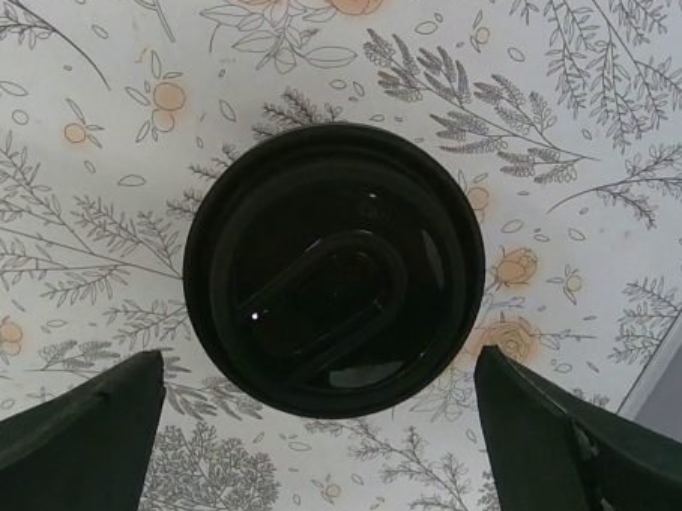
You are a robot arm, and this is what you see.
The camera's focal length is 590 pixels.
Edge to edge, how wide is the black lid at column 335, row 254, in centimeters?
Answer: I'd put it at 8.6 cm.
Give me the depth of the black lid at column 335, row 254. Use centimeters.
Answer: 15.9 cm.
